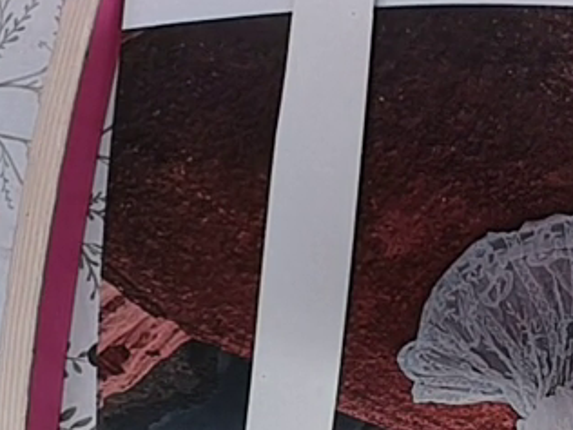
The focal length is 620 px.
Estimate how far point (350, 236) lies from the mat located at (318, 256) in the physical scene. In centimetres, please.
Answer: 1.1 centimetres
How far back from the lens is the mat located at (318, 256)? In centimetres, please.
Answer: 17.3 centimetres
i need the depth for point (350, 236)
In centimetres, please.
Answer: 17.1 centimetres
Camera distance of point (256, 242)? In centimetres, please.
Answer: 17.9 centimetres
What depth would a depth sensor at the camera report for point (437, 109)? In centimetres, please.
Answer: 17.2 centimetres
